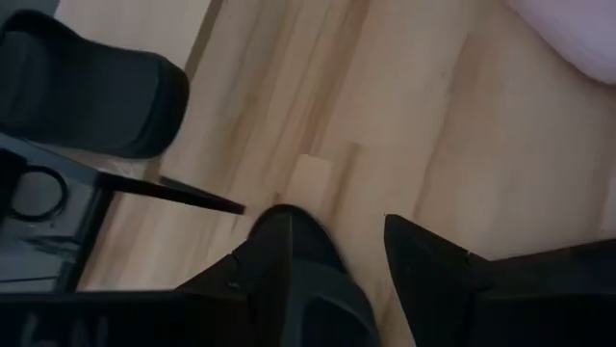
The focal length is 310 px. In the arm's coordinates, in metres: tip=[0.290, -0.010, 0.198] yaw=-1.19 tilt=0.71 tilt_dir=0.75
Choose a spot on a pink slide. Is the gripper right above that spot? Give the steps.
Pink slide: at (574, 23)
Spot straight below the gripper: (386, 258)
Offset right in the picture ≈ 0.184 m
Offset up in the picture ≈ 0.201 m
Picture right, in the arm's axes = (cos(yaw), sin(yaw)) = (cos(-1.19), sin(-1.19)) = (0.372, -0.928)
Picture up, in the arm's axes = (-sin(yaw), cos(yaw)) = (0.928, 0.372)
Move = offset right · picture right + offset up · picture up = 0.184 · (0.372, -0.928) + 0.201 · (0.928, 0.372) = (0.255, -0.096) m
Target = tip + move = (0.290, -0.010) + (0.255, -0.096) = (0.545, -0.106) m
Distance to move = √(0.255² + (-0.096)²) = 0.272 m
Lined up (within 0.02 m)? 0.272 ≥ 0.02, so no
